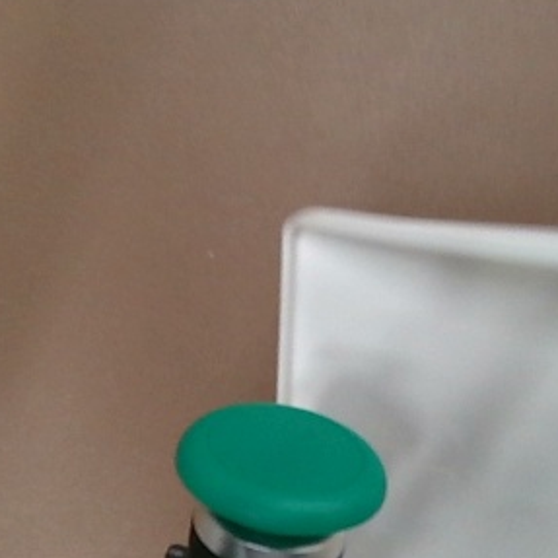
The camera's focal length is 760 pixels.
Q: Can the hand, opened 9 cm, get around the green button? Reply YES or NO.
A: YES
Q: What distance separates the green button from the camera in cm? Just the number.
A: 13.9
